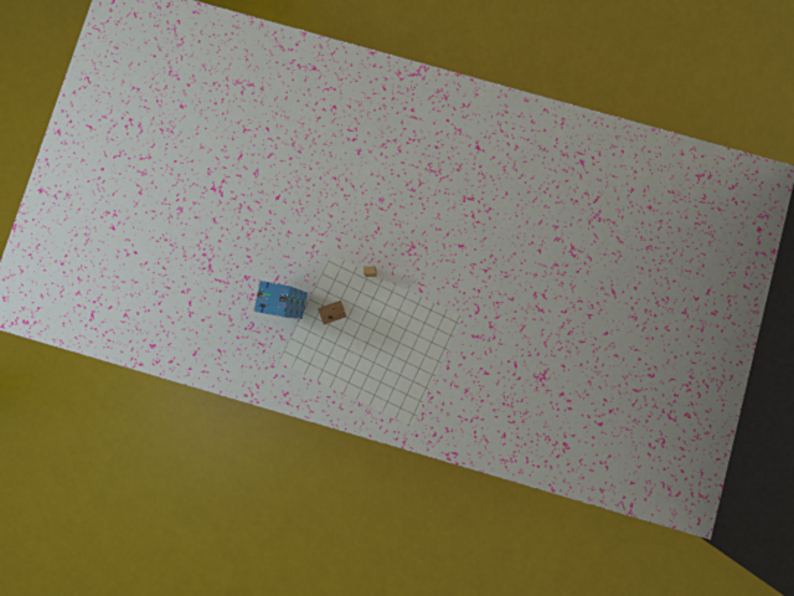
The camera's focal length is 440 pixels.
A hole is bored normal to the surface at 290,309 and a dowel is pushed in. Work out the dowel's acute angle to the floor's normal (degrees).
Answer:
89
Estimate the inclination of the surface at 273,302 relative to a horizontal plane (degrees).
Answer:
0
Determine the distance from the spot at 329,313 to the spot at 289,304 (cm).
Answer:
15.8
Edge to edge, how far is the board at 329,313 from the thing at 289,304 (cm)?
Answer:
3.6
